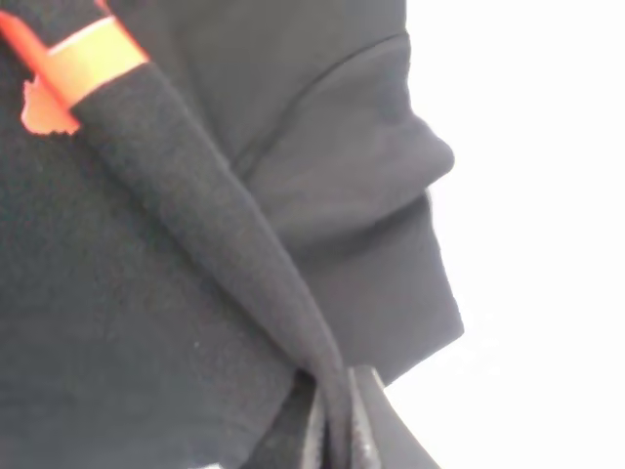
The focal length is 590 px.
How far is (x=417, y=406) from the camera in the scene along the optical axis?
0.294m

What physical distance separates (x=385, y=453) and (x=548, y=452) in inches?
12.72

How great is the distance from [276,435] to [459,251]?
23.0 cm

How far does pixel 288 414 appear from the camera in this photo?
3.74 inches

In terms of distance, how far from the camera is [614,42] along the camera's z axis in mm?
343

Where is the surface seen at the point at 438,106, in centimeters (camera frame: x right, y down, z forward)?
(6.3, -6.5, 29.0)

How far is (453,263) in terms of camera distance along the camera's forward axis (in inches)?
11.81

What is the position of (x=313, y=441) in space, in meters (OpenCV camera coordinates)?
(0.000, 0.030, 0.088)

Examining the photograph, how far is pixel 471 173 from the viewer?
1.002 feet

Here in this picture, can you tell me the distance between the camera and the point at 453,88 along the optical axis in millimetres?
297

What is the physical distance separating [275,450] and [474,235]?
9.59 inches

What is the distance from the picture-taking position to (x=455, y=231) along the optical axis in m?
0.301

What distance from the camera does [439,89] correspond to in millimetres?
291

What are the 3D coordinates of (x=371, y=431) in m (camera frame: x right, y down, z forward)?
(0.009, 0.029, 0.090)

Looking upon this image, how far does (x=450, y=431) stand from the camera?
31.0cm
